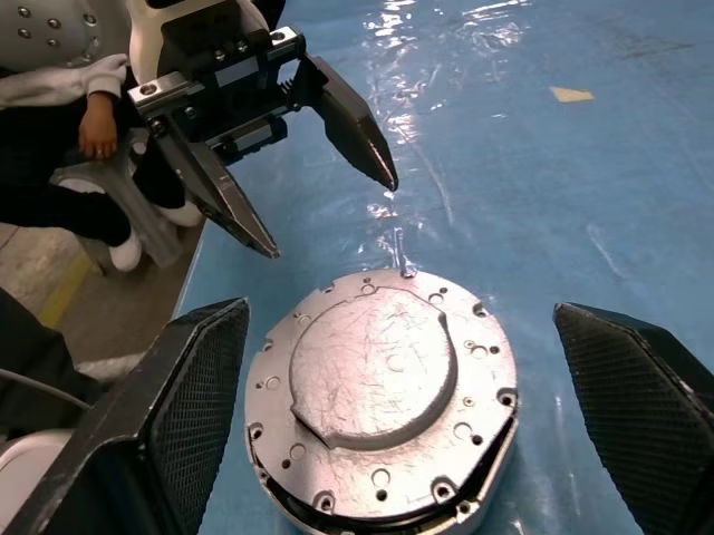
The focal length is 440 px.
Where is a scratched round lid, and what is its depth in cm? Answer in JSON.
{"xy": [380, 395], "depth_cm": 12.6}
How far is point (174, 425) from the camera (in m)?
0.064
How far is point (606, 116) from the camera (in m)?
0.323
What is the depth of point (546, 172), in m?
0.286
